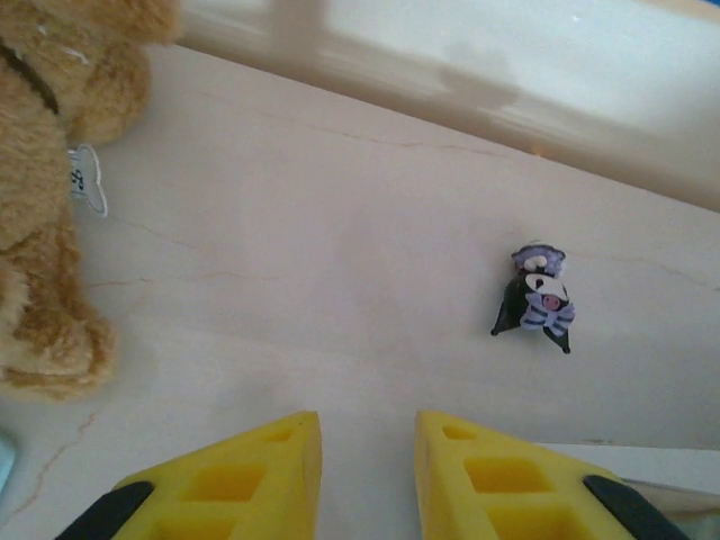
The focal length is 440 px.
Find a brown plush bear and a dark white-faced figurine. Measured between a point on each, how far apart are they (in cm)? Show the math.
Brown plush bear: pixel (73, 61), depth ≈ 18.6 cm
Dark white-faced figurine: pixel (536, 303), depth ≈ 25.0 cm
Difference across the image ≈ 24.7 cm
Depth difference = 25.0 − 18.6 = 6.4 cm
Total distance = √(difference across the image² + depth difference²) = √(24.7² + 6.4²) = 25.5 cm
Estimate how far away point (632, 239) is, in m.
0.324
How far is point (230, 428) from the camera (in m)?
0.224
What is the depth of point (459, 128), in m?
0.320
